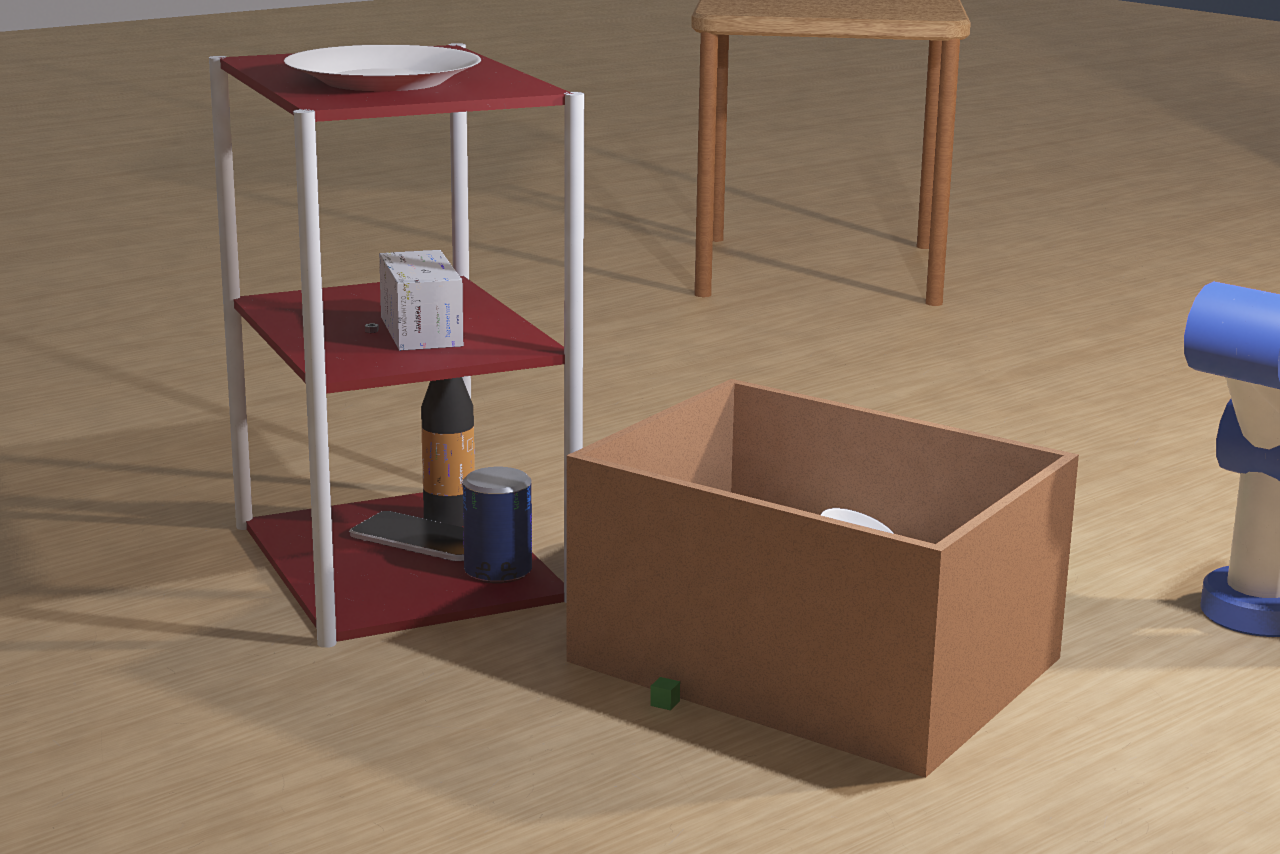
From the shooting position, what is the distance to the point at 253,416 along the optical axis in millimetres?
2683

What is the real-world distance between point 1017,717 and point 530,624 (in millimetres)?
512

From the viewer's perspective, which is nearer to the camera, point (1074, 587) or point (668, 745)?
point (668, 745)

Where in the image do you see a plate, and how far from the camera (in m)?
[382,65], 2.059 m

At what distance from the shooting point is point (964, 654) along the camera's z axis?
179.7cm

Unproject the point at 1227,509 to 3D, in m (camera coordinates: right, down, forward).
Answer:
(0.712, 0.100, 2.407)

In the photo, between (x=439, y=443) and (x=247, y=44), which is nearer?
(x=439, y=443)

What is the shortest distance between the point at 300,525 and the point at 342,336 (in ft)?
1.001

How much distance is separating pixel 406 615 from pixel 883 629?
1.803 feet

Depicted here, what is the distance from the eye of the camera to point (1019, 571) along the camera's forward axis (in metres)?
1.870

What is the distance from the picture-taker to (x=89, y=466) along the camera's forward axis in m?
2.495

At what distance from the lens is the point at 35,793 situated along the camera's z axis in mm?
1732

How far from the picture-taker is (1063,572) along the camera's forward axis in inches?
77.58

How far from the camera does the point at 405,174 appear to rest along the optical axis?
4146 mm

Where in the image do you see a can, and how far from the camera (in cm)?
(497, 524), 211.7 cm

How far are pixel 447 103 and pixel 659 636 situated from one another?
0.550 meters

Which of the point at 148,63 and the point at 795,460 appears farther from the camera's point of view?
the point at 148,63

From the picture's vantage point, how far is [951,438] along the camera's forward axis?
6.574ft

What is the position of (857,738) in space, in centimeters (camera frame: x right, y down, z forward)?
(19.8, 28.4, 181.0)
